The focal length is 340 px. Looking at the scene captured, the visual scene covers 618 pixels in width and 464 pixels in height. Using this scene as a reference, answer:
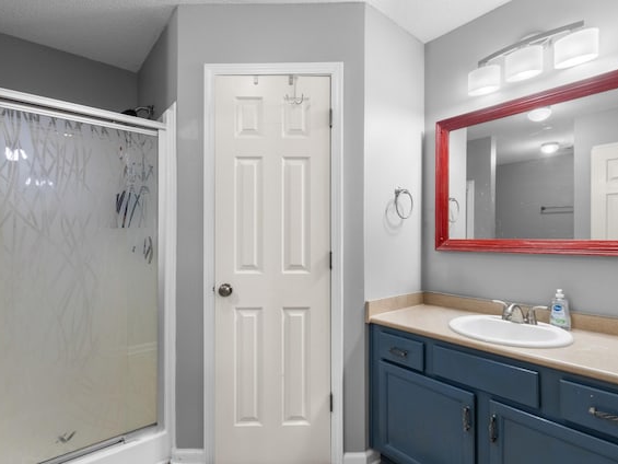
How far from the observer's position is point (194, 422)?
1.81m

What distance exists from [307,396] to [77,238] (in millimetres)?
1434

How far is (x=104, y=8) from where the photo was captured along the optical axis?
1.93m

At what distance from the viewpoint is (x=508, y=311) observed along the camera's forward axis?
1.58 m

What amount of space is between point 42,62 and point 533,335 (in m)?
3.41

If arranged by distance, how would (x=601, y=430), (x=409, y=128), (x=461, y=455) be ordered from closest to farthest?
(x=601, y=430) → (x=461, y=455) → (x=409, y=128)

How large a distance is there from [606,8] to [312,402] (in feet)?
7.63

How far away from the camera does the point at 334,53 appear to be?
5.87 feet

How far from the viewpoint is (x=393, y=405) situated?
1675mm

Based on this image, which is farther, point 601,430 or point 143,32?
point 143,32

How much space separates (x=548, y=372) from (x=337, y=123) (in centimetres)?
141

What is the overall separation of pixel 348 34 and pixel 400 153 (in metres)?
0.70

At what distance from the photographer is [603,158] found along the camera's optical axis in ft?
4.82

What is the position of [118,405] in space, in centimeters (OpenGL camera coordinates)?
(-102, -93, -183)

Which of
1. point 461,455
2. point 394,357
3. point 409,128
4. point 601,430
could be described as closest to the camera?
point 601,430

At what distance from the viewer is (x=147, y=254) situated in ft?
6.27

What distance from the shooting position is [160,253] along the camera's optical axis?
75.2 inches

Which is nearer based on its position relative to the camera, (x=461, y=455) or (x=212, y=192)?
(x=461, y=455)

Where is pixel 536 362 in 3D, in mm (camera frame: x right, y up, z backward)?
(809, -465, -1169)

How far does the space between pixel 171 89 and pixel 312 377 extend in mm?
1784

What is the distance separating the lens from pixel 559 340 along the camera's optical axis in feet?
4.19

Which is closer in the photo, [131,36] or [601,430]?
[601,430]

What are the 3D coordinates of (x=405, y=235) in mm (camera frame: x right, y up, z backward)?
(578, -24, -1994)
